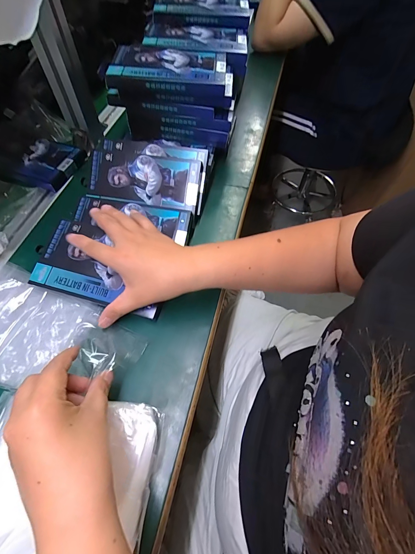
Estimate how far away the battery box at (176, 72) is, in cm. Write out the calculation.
Edges: (108, 65), (231, 74)
Actual size ≈ 18.0 cm
Apparent size = √((231 - 108)² + (74 - 65)²) = 123 px
Focal length ≈ 280 px
Distance from the camera = focal length · actual size / apparent size = 280 · 18.0 / 123 = 41.0 cm
